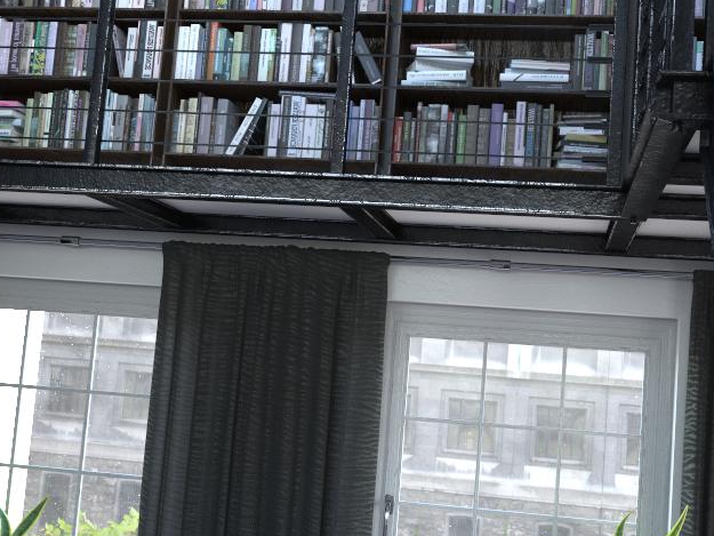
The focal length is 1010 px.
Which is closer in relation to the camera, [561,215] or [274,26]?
[561,215]

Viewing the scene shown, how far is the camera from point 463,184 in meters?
3.10

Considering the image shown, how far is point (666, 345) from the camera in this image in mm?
3949

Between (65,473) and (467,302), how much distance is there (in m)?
1.89

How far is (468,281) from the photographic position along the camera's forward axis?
3998mm

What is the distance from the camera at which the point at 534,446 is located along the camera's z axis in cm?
402

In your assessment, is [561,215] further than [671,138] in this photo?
Yes

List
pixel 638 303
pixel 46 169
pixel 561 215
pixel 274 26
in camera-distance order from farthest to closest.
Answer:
pixel 274 26
pixel 638 303
pixel 46 169
pixel 561 215

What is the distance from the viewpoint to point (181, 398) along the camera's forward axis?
405 cm

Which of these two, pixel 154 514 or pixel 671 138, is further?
pixel 154 514

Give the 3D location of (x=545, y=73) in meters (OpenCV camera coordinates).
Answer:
(0.71, -0.73, 3.80)

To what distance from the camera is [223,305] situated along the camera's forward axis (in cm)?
409

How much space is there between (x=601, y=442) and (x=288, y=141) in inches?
67.2

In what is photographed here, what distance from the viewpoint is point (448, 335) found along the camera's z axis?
4.11m

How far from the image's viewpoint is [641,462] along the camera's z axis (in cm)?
392

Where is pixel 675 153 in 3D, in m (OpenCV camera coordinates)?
(0.68, -0.24, 2.13)

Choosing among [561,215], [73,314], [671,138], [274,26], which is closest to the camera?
[671,138]

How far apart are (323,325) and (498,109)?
1.07m

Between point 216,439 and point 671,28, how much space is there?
8.78 ft

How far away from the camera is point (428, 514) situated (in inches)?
160

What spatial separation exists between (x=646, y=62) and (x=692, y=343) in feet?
4.05

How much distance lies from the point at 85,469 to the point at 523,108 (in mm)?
2386

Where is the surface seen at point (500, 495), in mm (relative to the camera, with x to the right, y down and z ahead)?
(575, 908, 4023)
